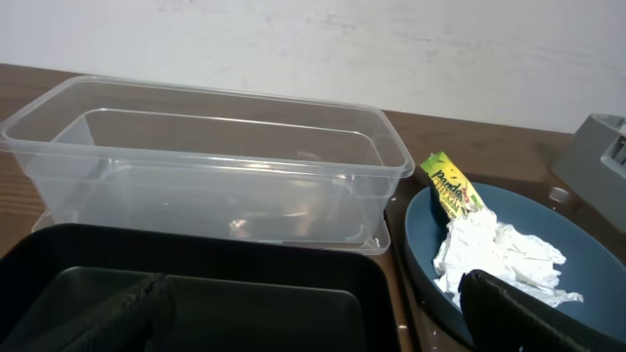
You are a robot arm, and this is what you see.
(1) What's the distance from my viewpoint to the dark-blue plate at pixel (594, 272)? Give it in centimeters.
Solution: 29.5 centimetres
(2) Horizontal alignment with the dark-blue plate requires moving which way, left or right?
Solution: right
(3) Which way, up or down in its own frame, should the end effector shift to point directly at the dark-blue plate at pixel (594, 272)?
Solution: down
